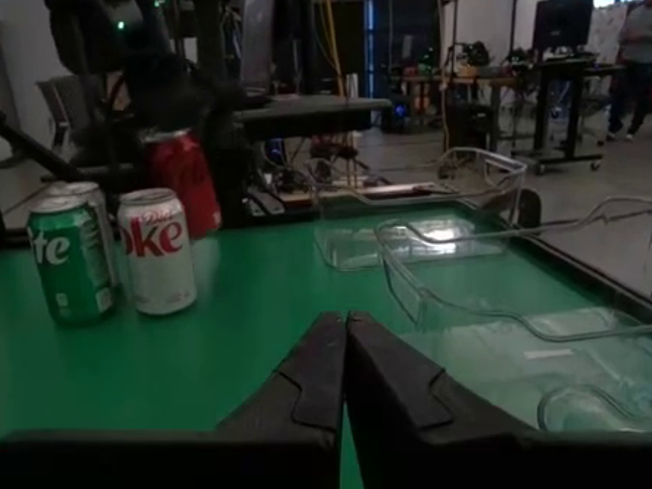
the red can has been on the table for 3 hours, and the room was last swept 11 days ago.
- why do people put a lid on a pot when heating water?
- it keeps the heat in so the water boils faster.
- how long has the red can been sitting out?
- 3 hours
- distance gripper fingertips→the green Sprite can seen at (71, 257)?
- Roughly 41.1 cm
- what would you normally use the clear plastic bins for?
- storing or sorting small items
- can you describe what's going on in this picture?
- a dark gripper is reaching over a green tabletop with some drink cans on the left and clear plastic containers on the right. behind it is a dim, cluttered workspace with cables, desks and a monitor, and someone is partly visible at the far right.
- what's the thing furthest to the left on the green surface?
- it's a green sprite can.
